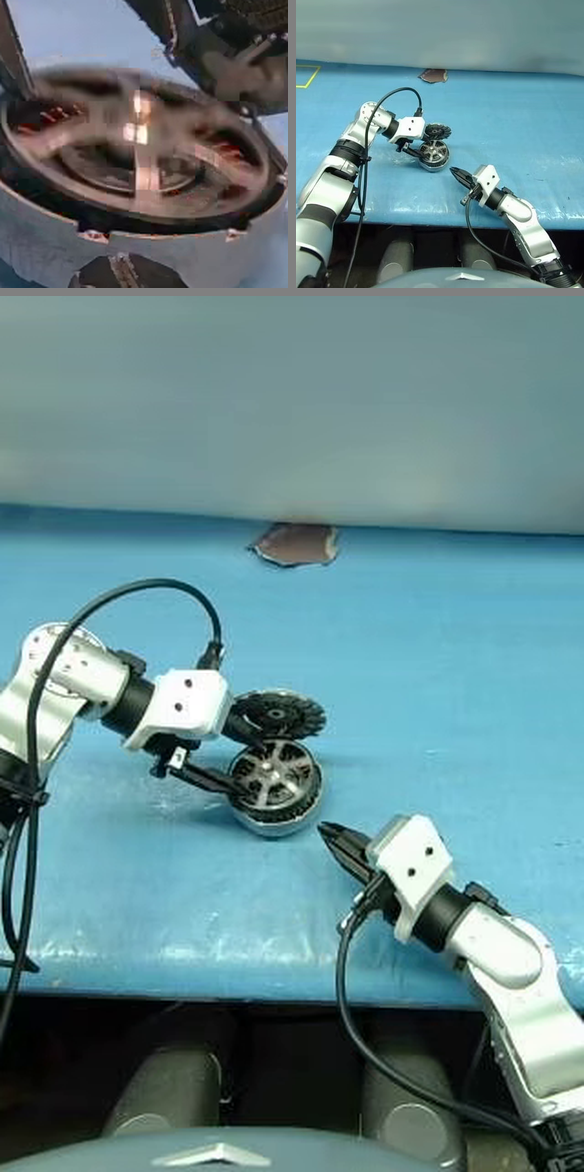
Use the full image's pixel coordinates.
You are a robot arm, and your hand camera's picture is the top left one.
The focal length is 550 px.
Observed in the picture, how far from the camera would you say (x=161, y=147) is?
0.564ft

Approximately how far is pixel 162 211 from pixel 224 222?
0.017 meters

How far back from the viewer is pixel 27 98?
16.6 centimetres

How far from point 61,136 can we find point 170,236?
5.1 centimetres

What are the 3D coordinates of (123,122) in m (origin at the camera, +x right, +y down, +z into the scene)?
(-0.007, -0.007, 0.179)

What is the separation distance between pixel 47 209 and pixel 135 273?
0.056 m

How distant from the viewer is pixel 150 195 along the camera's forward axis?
14.9 cm

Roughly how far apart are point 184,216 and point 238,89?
6.4cm

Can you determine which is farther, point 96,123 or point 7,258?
point 96,123

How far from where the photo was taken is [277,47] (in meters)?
0.178

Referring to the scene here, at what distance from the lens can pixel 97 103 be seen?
0.184 meters

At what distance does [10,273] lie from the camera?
0.160m

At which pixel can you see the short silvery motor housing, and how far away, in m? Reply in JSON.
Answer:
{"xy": [36, 243], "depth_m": 0.140}

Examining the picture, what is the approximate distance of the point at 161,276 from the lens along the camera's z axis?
0.088 m

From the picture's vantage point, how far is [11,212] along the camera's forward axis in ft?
0.461

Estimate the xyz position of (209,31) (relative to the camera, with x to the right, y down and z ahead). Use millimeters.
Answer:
(21, -37, 191)
